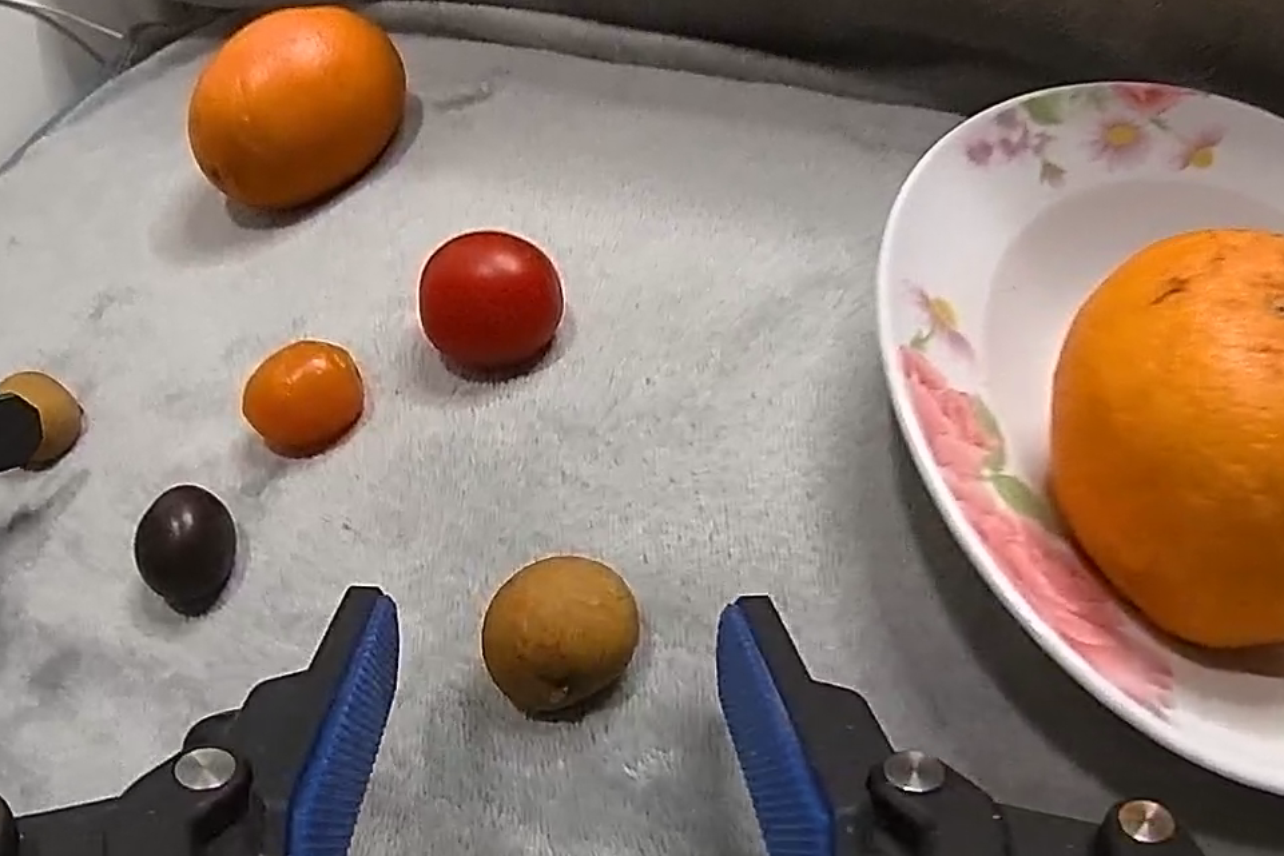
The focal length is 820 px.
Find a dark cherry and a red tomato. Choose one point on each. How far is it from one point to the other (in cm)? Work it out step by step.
Dark cherry: pixel (183, 540), depth ≈ 15.8 cm
Red tomato: pixel (488, 286), depth ≈ 17.6 cm
Offset in the image plane ≈ 8.3 cm
Depth offset = 17.6 - 15.8 = 1.8 cm
Total distance = √(offset in the image plane² + depth offset²) = √(8.3² + 1.8²) = 8.5 cm
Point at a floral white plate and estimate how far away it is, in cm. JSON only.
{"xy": [1045, 190], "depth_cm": 16.4}
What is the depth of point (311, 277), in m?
0.229
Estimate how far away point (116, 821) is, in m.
0.064
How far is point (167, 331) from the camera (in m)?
0.230
